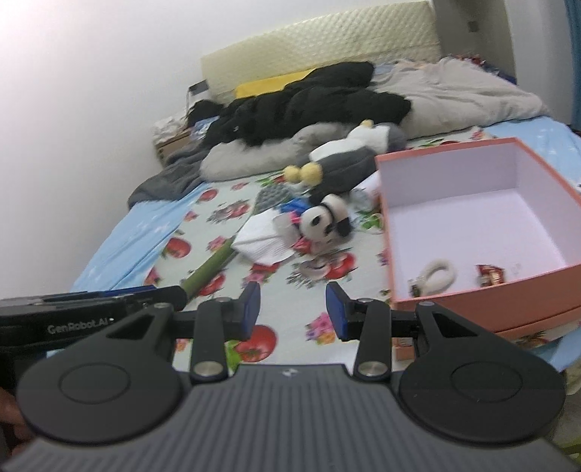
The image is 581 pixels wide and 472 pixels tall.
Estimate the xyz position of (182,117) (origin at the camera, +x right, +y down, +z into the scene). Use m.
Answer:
(-0.839, -0.908, 1.912)

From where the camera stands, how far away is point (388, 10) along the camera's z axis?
1.419 meters

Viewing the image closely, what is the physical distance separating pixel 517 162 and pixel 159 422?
2.051 ft

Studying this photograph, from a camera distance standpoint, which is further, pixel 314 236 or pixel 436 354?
pixel 314 236

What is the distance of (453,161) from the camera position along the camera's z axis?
0.460 metres

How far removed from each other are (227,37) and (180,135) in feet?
2.873

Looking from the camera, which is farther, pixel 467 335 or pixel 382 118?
pixel 382 118

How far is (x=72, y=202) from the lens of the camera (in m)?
1.205

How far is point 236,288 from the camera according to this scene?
0.506 meters

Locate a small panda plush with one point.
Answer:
(327,220)

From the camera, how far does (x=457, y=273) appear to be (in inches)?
14.40

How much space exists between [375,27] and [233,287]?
6.543ft

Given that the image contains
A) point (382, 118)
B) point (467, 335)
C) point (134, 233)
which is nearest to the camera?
point (467, 335)

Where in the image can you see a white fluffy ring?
[440, 273]

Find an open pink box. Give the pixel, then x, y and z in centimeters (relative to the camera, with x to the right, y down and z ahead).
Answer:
(487, 293), at (18.4, 5.7, 21.2)

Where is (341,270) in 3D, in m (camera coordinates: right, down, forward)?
(0.086, 0.058, 0.463)

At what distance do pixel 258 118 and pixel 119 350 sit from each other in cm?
91.8

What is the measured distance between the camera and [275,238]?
54.3cm

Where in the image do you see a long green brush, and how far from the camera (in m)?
[215,265], 0.555 m

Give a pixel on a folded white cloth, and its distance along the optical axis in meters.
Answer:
(262,239), 0.543 meters

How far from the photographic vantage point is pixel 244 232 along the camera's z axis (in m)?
0.564

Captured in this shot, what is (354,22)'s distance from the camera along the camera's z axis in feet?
5.007
